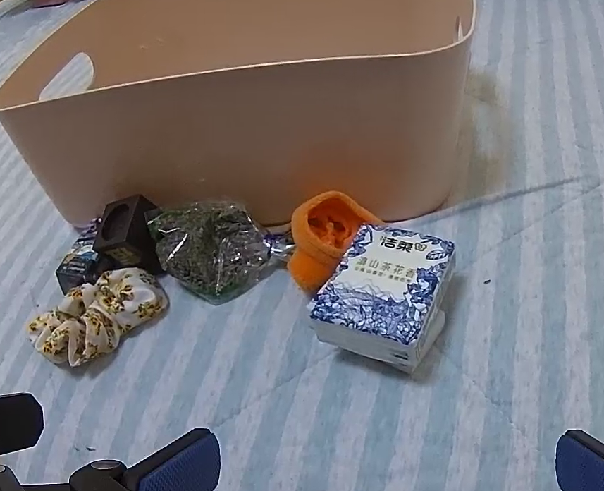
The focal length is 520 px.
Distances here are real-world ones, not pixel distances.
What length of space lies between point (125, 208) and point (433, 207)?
181 mm

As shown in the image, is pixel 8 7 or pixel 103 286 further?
pixel 8 7

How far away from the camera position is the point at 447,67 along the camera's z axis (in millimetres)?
230

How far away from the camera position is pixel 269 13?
1.337ft

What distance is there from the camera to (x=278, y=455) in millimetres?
218

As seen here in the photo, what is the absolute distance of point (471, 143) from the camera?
0.339 m

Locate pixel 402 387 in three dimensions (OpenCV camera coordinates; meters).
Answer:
(0.044, 0.063, 0.227)

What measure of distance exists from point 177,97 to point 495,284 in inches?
7.26

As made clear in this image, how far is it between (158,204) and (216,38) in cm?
19.4

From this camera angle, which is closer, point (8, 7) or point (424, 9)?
point (424, 9)

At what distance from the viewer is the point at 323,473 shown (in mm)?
208

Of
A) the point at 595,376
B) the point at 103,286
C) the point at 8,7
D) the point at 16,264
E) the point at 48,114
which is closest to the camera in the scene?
the point at 595,376

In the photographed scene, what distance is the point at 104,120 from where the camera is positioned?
265mm

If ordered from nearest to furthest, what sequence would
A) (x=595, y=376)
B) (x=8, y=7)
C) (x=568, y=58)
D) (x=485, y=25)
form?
1. (x=595, y=376)
2. (x=568, y=58)
3. (x=485, y=25)
4. (x=8, y=7)

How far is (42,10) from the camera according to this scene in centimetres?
87.6

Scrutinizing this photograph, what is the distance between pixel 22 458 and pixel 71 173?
16.8 cm

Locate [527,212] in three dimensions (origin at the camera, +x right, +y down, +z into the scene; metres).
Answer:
(0.129, -0.021, 0.285)

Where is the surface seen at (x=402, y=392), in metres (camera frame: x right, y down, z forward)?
(0.044, 0.065, 0.225)

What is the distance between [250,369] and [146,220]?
0.110 metres

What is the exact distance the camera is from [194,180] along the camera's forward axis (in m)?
0.292

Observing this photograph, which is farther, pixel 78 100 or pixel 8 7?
pixel 8 7

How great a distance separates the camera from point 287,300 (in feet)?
0.906

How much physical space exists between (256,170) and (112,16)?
245 millimetres
